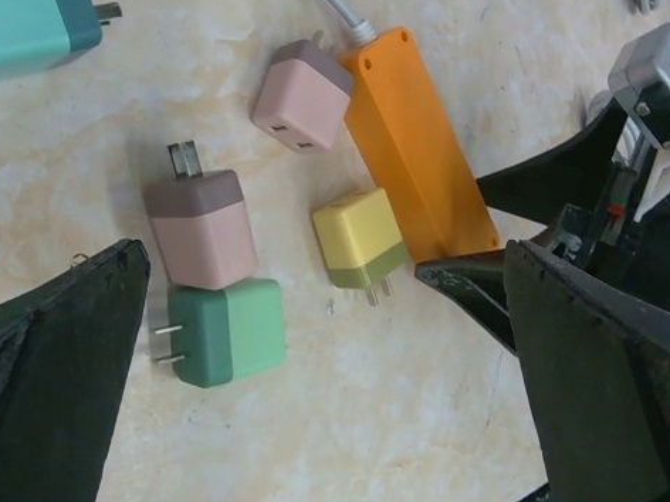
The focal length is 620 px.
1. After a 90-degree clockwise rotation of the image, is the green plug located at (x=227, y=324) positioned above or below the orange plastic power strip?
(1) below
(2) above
(2) above
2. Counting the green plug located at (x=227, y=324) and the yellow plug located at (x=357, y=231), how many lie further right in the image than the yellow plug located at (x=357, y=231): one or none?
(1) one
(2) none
(2) none
